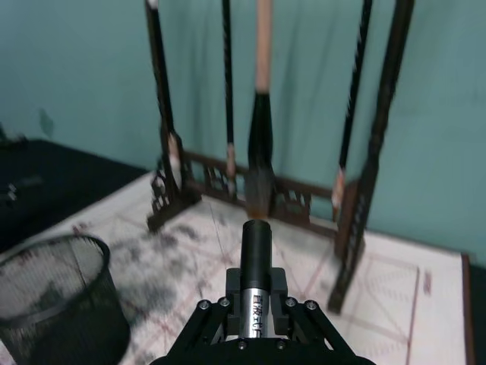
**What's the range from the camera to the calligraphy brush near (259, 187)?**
315 mm

